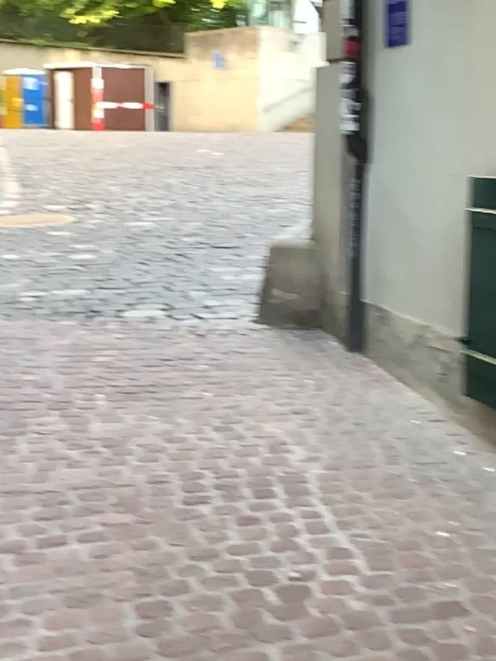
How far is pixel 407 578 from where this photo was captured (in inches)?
130

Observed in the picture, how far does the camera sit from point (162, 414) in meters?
4.82

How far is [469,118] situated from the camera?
15.6 feet

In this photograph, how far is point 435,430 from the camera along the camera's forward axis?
4681 millimetres

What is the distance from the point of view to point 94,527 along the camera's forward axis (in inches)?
144

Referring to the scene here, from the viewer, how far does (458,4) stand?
4811 mm

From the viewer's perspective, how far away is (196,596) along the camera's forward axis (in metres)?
3.21
